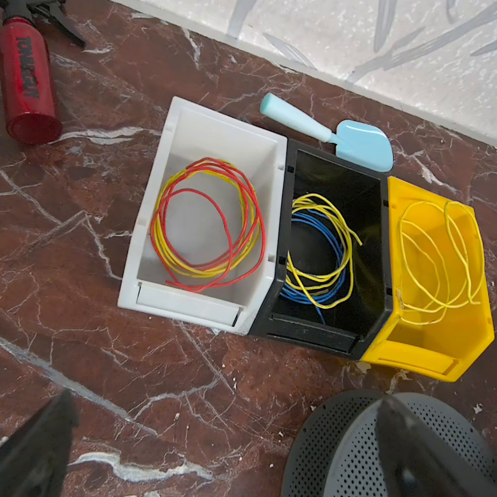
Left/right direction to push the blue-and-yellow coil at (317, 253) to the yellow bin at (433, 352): right.
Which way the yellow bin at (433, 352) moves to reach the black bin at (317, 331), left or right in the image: left.
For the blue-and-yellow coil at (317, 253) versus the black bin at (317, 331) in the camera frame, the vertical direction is up.
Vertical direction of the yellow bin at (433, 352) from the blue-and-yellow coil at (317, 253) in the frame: down
